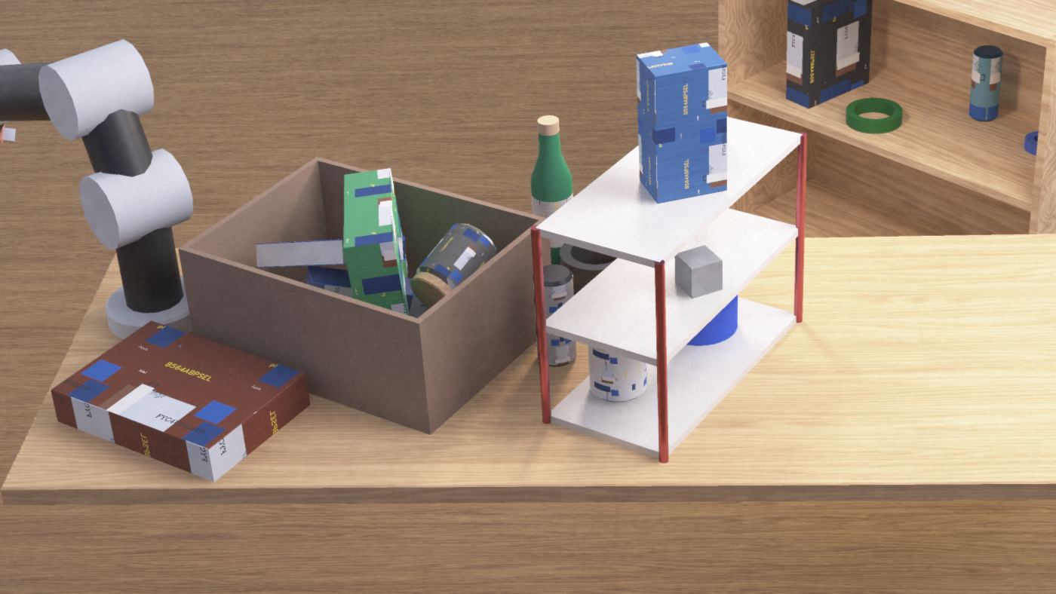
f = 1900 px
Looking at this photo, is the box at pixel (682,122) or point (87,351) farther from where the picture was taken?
point (87,351)
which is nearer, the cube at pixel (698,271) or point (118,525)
the cube at pixel (698,271)
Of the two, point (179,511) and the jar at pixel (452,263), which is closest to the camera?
the jar at pixel (452,263)
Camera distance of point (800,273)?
2.59m
